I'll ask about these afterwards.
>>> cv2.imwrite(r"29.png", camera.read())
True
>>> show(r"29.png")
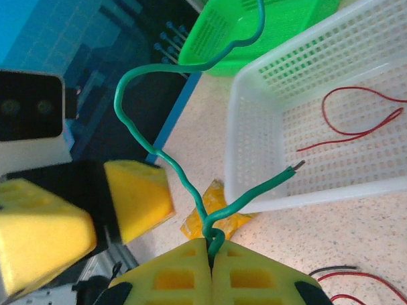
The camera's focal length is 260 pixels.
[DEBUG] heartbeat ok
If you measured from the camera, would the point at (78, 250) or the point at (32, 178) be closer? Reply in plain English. The nearer to the camera, of the point at (78, 250) and the point at (32, 178), is the point at (78, 250).
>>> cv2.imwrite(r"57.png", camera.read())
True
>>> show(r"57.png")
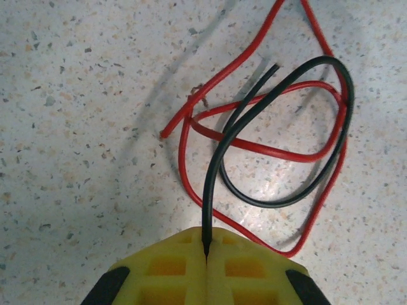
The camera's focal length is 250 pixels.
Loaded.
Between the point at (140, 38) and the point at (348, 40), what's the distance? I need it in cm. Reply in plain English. In the real scene, the point at (140, 38) and the point at (348, 40) are separated by 11.7 centimetres, point to point.
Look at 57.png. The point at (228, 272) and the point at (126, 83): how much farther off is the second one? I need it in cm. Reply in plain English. The distance from the camera to the point at (126, 83) exceeds that to the point at (228, 272) by 3.8 centimetres.
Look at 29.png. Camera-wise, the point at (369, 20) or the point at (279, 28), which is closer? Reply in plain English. Between the point at (369, 20) and the point at (279, 28), the one more in the foreground is the point at (369, 20).
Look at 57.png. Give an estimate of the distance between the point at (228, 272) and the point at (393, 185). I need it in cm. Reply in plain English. Measured point to point, the point at (228, 272) and the point at (393, 185) are 13.6 centimetres apart.
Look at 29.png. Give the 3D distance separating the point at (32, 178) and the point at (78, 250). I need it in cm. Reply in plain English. The real-world distance between the point at (32, 178) and the point at (78, 250) is approximately 7.9 centimetres.
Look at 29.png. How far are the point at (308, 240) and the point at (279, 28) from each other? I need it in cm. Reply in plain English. The 3D distance between the point at (308, 240) and the point at (279, 28) comes to 47.7 centimetres.
